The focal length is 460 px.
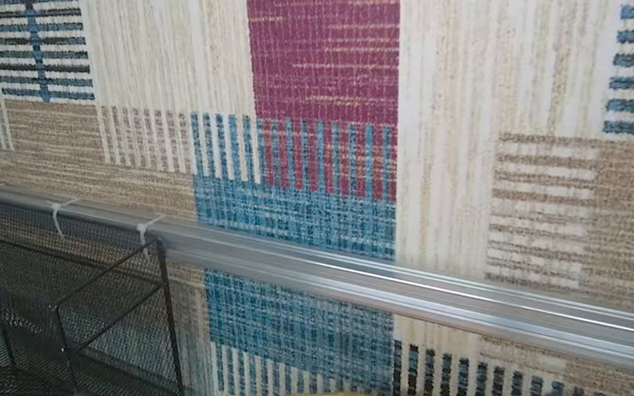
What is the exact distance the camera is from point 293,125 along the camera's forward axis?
0.405 m

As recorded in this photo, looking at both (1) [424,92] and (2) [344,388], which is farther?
(2) [344,388]

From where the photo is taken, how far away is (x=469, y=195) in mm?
362

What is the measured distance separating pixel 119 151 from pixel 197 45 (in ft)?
0.524

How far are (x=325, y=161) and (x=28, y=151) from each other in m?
0.399

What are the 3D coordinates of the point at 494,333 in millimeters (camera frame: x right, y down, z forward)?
(132, 93, 349)

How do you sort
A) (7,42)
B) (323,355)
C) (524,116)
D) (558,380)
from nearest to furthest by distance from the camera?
(524,116), (558,380), (323,355), (7,42)

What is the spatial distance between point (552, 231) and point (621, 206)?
0.047 metres

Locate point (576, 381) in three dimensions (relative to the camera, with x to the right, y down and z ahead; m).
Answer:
(0.207, 0.136, 0.377)

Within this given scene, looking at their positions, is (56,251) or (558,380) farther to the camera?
(56,251)

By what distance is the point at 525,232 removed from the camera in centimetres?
35.4

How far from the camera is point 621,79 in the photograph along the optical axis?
0.295 m

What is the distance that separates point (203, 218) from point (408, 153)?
9.05 inches

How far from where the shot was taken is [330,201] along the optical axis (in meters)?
0.415

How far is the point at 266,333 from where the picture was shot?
1.647 ft

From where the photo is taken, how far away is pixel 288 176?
425mm

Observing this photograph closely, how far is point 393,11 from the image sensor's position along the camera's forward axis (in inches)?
13.28

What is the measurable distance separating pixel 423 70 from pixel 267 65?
0.442ft

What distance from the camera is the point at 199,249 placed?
18.01 inches

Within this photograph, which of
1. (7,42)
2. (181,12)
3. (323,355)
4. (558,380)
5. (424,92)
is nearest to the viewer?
(424,92)

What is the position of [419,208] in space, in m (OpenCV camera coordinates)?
(0.084, 0.007, 0.383)

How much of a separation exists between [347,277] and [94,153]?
325 millimetres

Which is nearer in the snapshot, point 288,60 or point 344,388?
point 288,60
